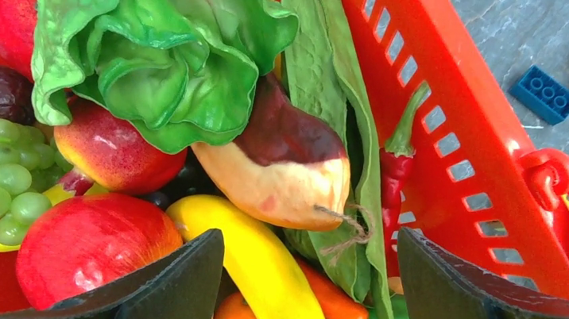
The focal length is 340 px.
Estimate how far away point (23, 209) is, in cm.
19.1
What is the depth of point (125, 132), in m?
0.192
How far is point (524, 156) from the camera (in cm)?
14.3
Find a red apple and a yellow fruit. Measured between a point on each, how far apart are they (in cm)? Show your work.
Red apple: pixel (103, 234), depth ≈ 17.6 cm
Yellow fruit: pixel (260, 263), depth ≈ 19.6 cm
Difference across the image ≈ 8.0 cm
Depth difference = 19.6 − 17.6 = 2.0 cm
Straight-line distance = √(difference across the image² + depth difference²) = √(8.0² + 2.0²) = 8.2 cm
